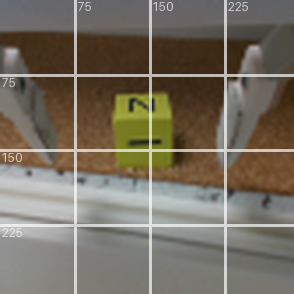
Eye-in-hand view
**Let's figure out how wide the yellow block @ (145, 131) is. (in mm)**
32mm

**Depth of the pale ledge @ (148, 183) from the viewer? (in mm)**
219mm

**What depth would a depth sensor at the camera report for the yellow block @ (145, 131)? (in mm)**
211mm

